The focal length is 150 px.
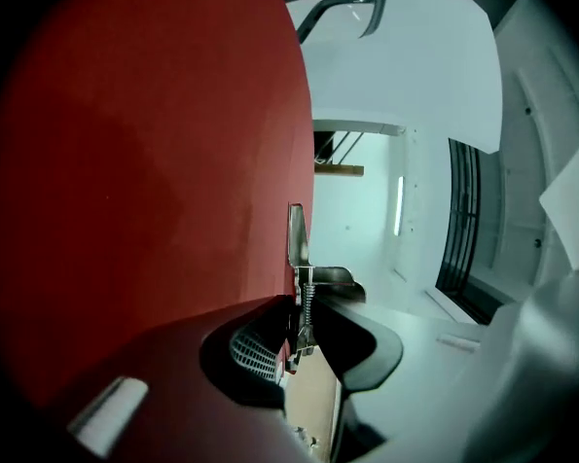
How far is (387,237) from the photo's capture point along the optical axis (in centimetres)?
353.7

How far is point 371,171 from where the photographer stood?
3401 mm

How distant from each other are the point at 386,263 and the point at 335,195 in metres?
2.381

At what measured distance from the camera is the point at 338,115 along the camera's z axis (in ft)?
2.352

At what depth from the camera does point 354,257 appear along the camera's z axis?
385.8cm

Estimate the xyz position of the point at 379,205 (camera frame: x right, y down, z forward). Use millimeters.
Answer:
(2388, -691, 3508)

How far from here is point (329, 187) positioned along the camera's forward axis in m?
3.796

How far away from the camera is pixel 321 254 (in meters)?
4.127

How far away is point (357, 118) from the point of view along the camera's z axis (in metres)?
0.711

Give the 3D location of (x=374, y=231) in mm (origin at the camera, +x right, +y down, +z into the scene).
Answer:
(2298, -10, 3639)

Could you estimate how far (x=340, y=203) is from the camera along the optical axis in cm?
379.8

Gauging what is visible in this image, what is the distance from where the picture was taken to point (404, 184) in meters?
3.064

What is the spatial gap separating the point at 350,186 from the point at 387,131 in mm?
3019

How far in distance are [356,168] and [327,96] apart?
1917 mm

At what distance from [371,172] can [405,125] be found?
3231 mm

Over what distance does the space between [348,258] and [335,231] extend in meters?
0.846

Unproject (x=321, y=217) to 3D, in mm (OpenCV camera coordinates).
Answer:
(890, -393, 3994)

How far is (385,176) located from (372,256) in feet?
7.266
